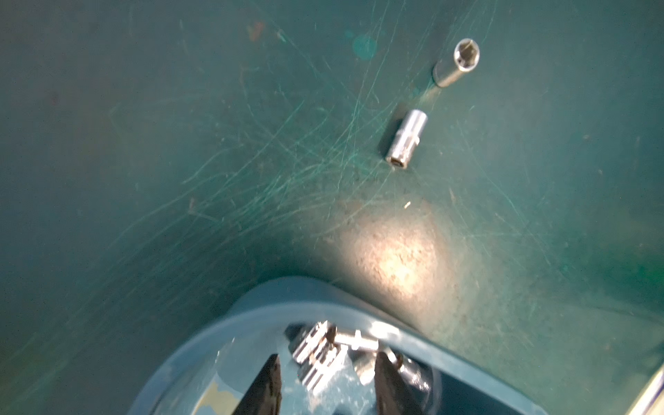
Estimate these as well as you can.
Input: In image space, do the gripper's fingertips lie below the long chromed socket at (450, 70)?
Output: Yes.
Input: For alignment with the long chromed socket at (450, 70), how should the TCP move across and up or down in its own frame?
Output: It's 2.5 in right and 3.8 in up.
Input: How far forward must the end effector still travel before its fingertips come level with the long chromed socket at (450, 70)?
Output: Approximately 3.1 in.
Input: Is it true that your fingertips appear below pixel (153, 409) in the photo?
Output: No.
